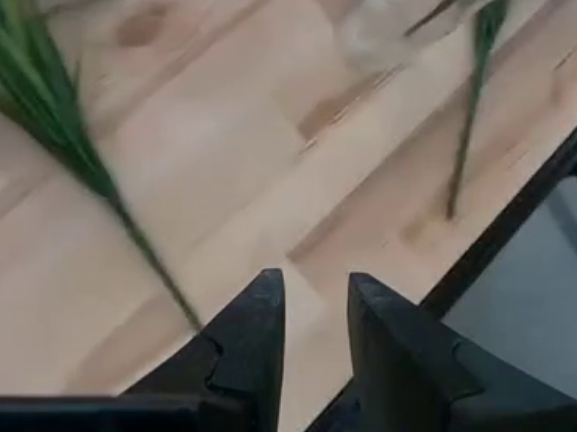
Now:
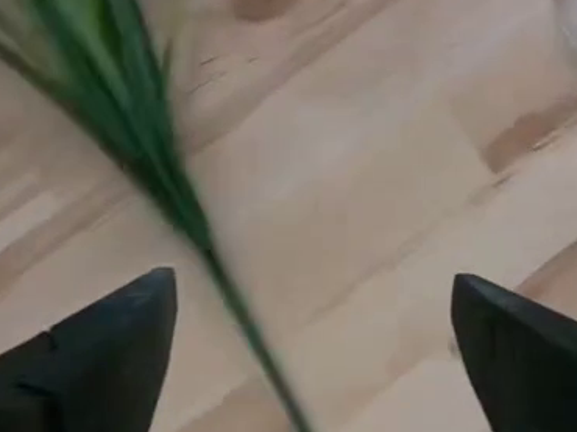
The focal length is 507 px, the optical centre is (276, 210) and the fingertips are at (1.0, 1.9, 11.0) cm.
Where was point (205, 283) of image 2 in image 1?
[119, 228]
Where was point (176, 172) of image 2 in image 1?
[91, 152]
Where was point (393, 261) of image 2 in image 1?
[245, 204]
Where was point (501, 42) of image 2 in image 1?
[302, 55]
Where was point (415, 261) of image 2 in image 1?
[259, 202]
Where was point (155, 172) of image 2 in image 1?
[77, 153]
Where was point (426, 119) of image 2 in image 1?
[258, 107]
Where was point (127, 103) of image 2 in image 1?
[53, 107]
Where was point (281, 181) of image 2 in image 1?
[163, 155]
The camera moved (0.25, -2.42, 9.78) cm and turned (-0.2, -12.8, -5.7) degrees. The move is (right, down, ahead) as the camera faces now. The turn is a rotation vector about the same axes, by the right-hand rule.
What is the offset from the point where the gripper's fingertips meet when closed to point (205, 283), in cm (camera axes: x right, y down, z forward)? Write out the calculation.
In image 1: (119, 228)
Lens distortion: small
Without the rotation = (119, 228) rotated by (0.2, 12.8, 5.7) degrees = (236, 216)
Shift in y = 216 - 283 = -67 px
Pixels from centre = 216 - 210 = 6 px
Depth = (focal length * move down - pixels from centre * move ahead) / shift = (507 * (-2.42) - 6 * 9.78) / (-67) = (-1226.94 - 58.68) / (-67) = -1285.62 / (-67) = 19.2 cm
Right of the camera = (x - centre x) * depth / focal length = (205 - 276) * 19.2 / 507 = -2.7 cm
Down from the camera = (y - centre y) * depth / focal length = (283 - 210) * 19.2 / 507 = 2.8 cm
Offset = (right, down, depth) - fingertips = (-2.7, 2.8, 19.2) - (1.0, 1.9, 11.0) = (-3.7, 0.9, 8.2) cm
Between the fingers? no
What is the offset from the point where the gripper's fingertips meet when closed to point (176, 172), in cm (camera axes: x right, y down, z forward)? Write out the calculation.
In image 1: (91, 152)
Lens distortion: too large to triangulate
Estimated depth: about 18.0 cm
Right of the camera = (x - centre x) * depth / focal length = (176 - 276) * 18.0 / 507 = -3.6 cm
Down from the camera = (y - centre y) * depth / focal length = (172 - 210) * 18.0 / 507 = -1.3 cm
Offset = (right, down, depth) - fingertips = (-3.6, -1.3, 18.0) - (1.0, 1.9, 11.0) = (-4.6, -3.2, 7.0) cm
Between the fingers? no
